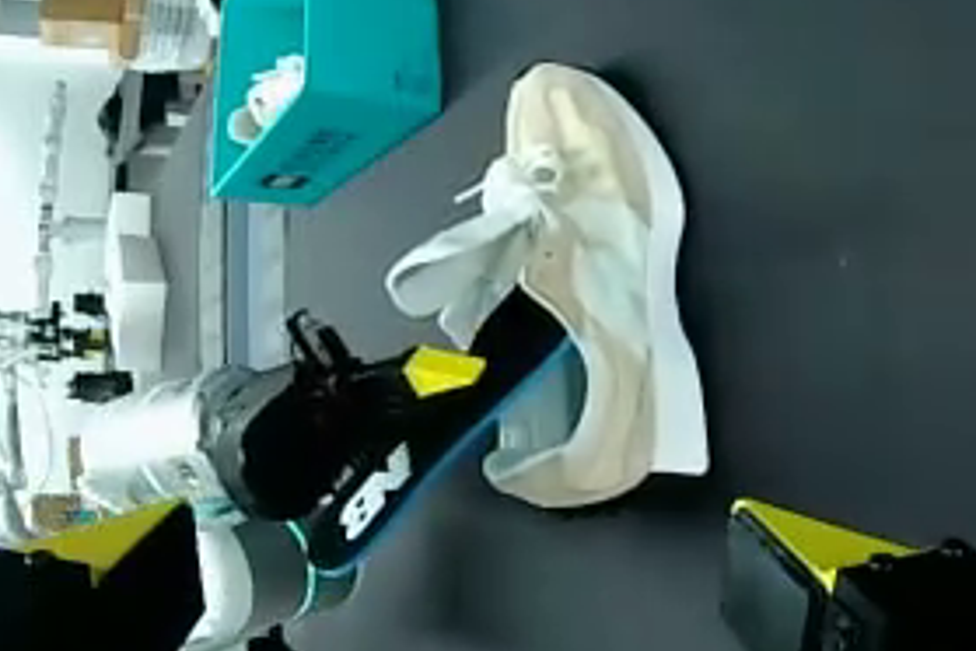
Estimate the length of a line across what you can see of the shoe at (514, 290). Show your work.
True size ~ 16.0 cm
Opposite edges: (398, 302), (673, 274)
Apparent size = sqrt((673 - 398)**2 + (302 - 274)**2) = 276 px
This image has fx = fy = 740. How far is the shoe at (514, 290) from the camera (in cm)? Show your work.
Distance from the camera = focal length * true size / apparent size = 740 * 16.0 / 276 = 42.9 cm
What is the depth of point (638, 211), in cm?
41.7
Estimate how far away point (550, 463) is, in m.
0.370
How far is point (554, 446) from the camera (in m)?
0.402
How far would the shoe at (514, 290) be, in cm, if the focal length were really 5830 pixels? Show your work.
Distance from the camera = focal length * true size / apparent size = 5830 * 16.0 / 276 = 338.0 cm
